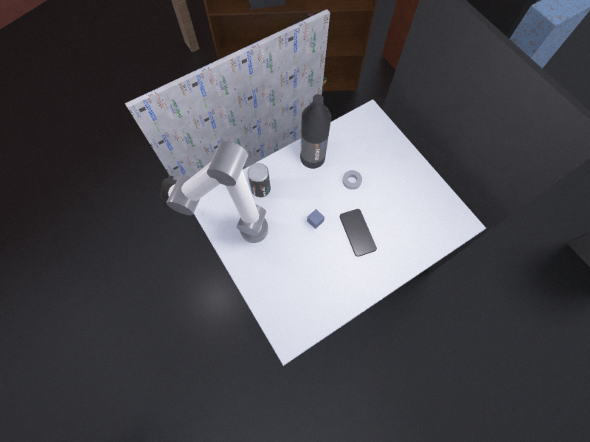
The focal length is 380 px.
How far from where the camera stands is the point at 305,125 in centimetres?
111.9

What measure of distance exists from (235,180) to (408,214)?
66.2 cm

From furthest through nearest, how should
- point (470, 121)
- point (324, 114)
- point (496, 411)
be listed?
point (496, 411) → point (470, 121) → point (324, 114)

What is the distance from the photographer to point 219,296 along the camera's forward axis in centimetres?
193.1

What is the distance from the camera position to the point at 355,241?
1221mm

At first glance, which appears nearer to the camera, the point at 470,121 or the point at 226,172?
the point at 226,172

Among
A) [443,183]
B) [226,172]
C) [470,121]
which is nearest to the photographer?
[226,172]

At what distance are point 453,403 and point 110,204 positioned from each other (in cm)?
201.1

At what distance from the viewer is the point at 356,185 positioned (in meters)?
1.283

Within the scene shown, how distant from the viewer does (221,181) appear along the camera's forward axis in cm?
86.8

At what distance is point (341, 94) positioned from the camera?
2.403 metres

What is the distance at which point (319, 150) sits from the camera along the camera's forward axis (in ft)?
4.019

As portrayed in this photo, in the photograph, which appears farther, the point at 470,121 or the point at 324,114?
the point at 470,121

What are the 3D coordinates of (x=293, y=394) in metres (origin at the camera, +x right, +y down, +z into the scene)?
(-0.009, 0.801, 1.766)

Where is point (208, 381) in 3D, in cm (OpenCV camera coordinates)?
(-40.4, 75.1, 178.4)

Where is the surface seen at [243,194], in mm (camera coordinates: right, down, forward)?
(-130, -65, 956)

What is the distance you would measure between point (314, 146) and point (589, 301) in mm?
1725

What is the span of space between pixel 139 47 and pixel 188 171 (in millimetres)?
1348

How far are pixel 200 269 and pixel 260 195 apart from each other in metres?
0.874

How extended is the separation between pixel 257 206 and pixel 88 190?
146.0 centimetres

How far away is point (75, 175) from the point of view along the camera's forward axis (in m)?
2.181

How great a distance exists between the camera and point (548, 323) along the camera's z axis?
1.891m
